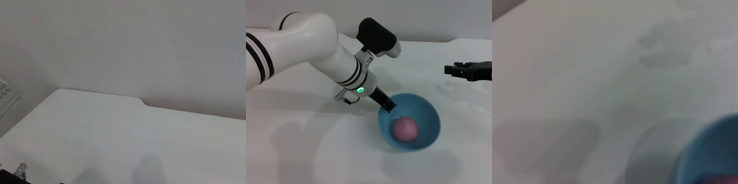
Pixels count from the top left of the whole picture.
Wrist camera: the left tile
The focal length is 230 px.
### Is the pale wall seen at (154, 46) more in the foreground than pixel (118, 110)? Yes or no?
yes

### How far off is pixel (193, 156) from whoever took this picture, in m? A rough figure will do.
0.39 meters

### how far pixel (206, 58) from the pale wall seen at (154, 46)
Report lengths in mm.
97 millimeters

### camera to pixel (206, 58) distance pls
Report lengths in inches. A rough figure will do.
15 inches

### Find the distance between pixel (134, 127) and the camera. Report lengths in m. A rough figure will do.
0.51 meters

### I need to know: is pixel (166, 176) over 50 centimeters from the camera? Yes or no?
no

